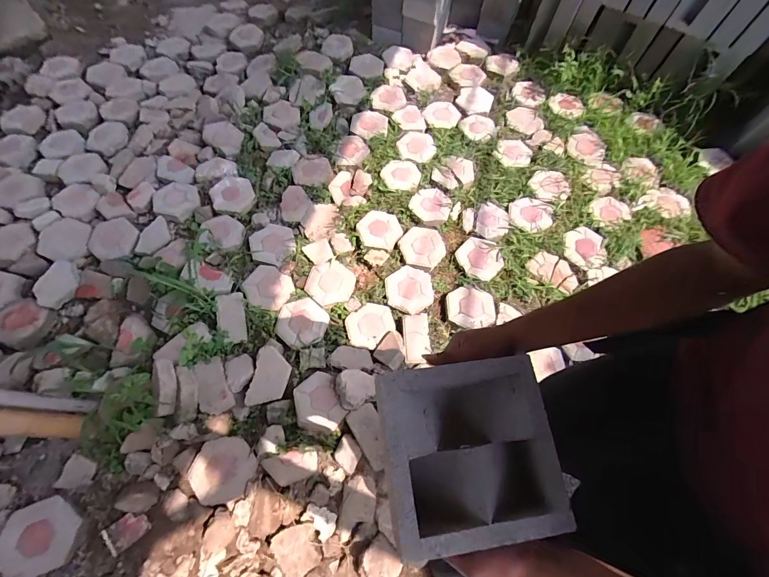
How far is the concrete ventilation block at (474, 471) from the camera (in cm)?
43.2
